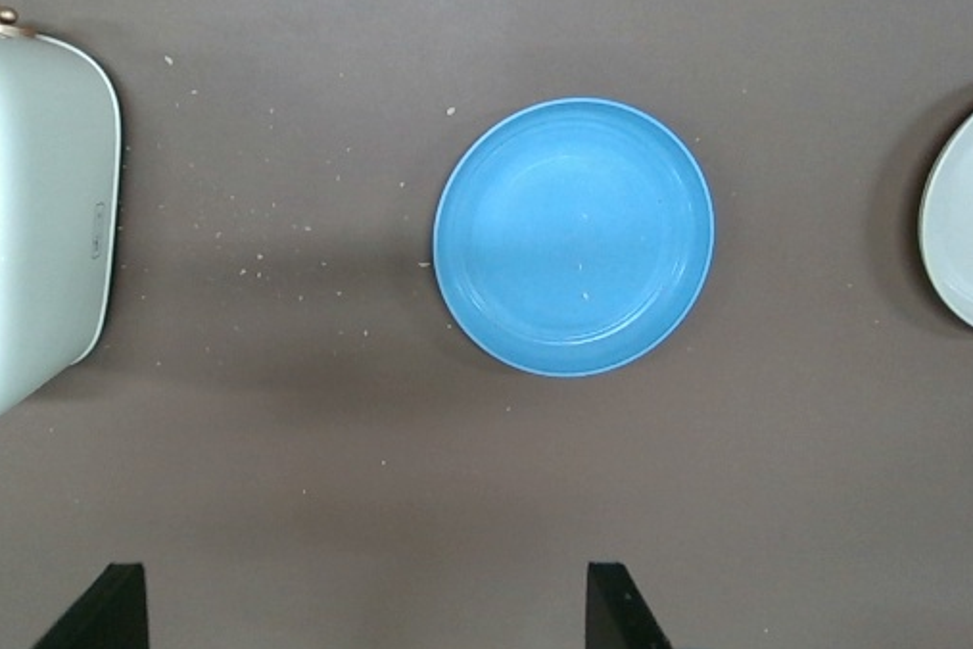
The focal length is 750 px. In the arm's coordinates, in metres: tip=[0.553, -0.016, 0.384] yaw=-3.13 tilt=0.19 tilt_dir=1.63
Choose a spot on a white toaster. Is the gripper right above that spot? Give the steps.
White toaster: pixel (25, 214)
Where the gripper would land: (396, 232)
Error right in the picture ≈ -0.195 m
Error up in the picture ≈ 0.041 m
Picture right, in the arm's axes = (cos(yaw), sin(yaw)) = (cos(-3.13), sin(-3.13)) = (-1.000, -0.012)
Picture up, in the arm's axes = (-sin(yaw), cos(yaw)) = (0.012, -1.000)
Move = error right × picture right + error up × picture up = -0.195 × (-1.000, -0.012) + 0.041 × (0.012, -1.000) = (0.195, -0.039) m
New position = tip + move = (0.553, -0.016) + (0.195, -0.039) = (0.748, -0.055) m
Distance to move = √(0.195² + (-0.039)²) = 0.199 m
Lined up (within 0.02 m)? 0.199 ≥ 0.02, so no
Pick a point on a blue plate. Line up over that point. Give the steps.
Blue plate: pixel (574, 237)
Where the gripper would land: (396, 232)
Error right in the picture ≈ 0.129 m
Error up in the picture ≈ -0.004 m
Picture right, in the arm's axes = (cos(yaw), sin(yaw)) = (cos(-3.13), sin(-3.13)) = (-1.000, -0.012)
Picture up, in the arm's axes = (-sin(yaw), cos(yaw)) = (0.012, -1.000)
Move = error right × picture right + error up × picture up = 0.129 × (-1.000, -0.012) + (-0.004) × (0.012, -1.000) = (-0.129, 0.002) m
New position = tip + move = (0.553, -0.016) + (-0.129, 0.002) = (0.424, -0.014) m
Distance to move = √((-0.129)² + 0.002²) = 0.129 m
Lined up before moving (within 0.02 m)? 0.129 ≥ 0.02, so no
